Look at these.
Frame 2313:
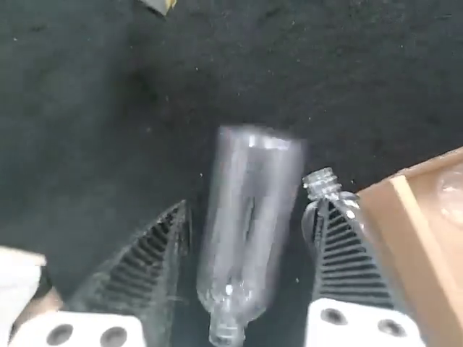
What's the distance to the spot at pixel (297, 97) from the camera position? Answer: 21.2 cm
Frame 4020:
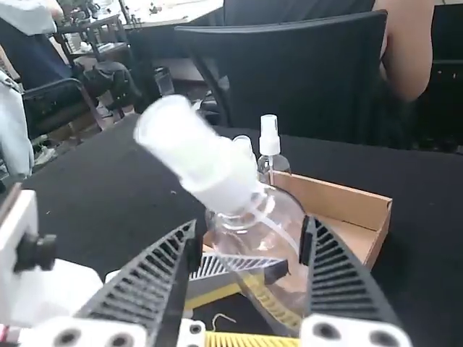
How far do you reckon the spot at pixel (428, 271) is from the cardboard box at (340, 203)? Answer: 11.4 cm
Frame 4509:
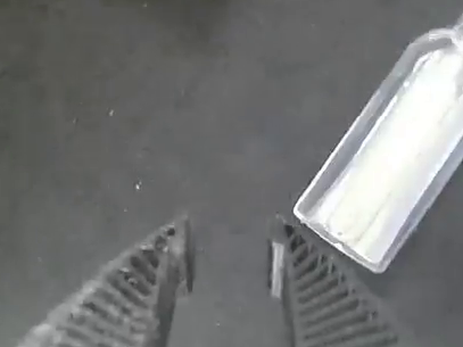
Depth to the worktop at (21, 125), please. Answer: 22.2 cm
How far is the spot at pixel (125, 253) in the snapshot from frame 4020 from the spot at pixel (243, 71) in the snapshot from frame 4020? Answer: 48.1 cm
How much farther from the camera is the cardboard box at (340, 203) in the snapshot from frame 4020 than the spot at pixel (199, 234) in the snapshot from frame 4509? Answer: 17.1 cm
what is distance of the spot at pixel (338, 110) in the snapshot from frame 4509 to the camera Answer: 23.2 cm
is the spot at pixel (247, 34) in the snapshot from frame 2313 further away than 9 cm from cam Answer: yes
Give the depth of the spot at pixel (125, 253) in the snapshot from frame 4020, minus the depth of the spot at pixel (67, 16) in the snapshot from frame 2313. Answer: 24.0 cm
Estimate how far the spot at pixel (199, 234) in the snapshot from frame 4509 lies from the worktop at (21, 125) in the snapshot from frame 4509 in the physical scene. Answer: 8.9 cm
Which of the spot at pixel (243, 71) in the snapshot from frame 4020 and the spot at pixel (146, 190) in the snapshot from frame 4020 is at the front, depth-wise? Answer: the spot at pixel (146, 190) in the snapshot from frame 4020
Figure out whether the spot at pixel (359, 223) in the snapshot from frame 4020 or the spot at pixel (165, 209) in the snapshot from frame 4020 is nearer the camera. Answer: the spot at pixel (359, 223) in the snapshot from frame 4020
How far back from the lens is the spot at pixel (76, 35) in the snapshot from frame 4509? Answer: 22.3 cm
